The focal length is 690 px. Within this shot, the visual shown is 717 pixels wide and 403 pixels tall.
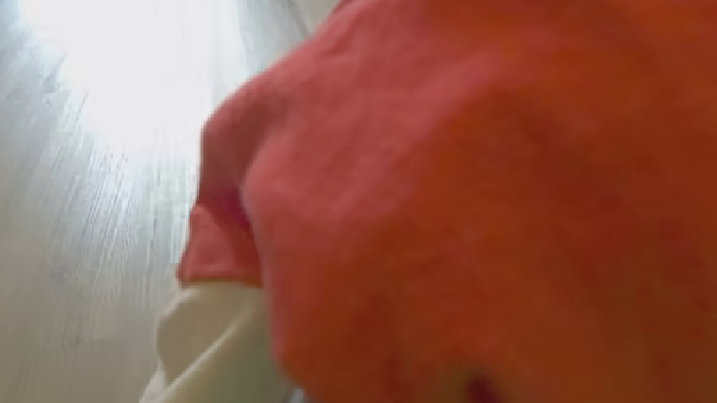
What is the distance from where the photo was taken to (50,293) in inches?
37.32

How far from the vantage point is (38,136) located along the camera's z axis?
1.351m

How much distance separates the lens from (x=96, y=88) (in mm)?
1531

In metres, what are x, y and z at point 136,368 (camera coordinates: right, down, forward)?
(-0.246, 0.187, 0.814)

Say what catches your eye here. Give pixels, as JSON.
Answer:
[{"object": "garment", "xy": [705, 236]}]

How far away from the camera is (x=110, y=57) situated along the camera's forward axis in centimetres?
167.8

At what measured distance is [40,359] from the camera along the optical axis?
845mm

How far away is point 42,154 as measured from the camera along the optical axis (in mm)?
1288

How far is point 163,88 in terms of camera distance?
1.493 meters

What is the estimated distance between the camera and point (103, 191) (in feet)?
3.793
